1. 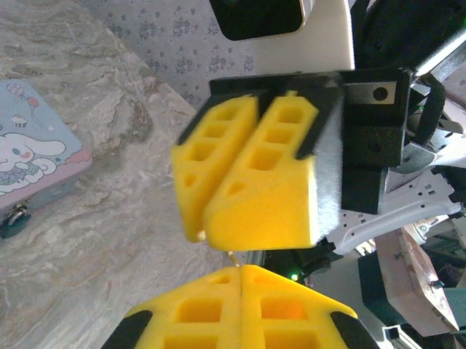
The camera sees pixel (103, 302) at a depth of 333 millimetres.
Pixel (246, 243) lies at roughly 92 millimetres from the camera.
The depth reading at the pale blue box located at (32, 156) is 290 millimetres.
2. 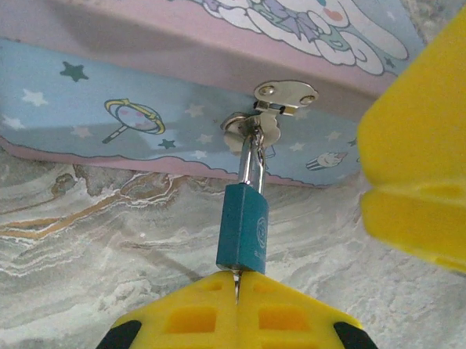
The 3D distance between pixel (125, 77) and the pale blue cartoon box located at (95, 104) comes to 15 millimetres.
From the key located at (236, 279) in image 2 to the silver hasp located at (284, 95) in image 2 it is 56 millimetres.
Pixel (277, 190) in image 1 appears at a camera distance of 87 millimetres.
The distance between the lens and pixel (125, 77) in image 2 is 81 millimetres.
